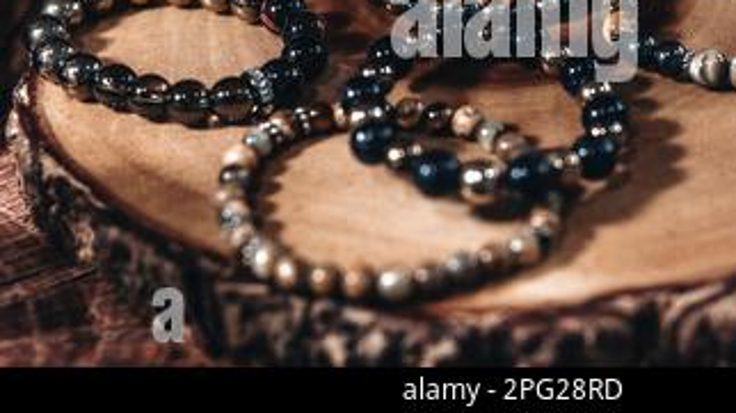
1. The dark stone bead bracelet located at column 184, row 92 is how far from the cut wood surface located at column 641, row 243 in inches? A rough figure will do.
5 inches
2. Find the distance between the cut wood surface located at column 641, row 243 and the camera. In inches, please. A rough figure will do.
20 inches
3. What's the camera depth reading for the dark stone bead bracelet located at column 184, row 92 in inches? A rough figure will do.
21 inches
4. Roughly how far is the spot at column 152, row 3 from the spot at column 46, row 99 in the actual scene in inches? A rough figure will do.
2 inches
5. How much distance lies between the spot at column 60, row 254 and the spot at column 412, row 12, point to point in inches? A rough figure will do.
4 inches
